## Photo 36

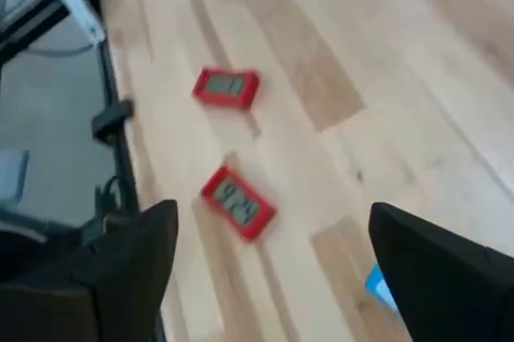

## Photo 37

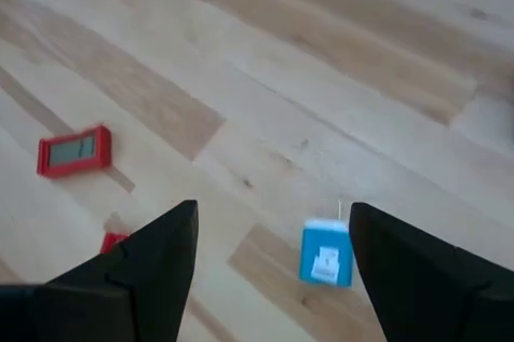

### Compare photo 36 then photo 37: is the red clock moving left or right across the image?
Left.

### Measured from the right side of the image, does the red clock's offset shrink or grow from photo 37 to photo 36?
Shrink.

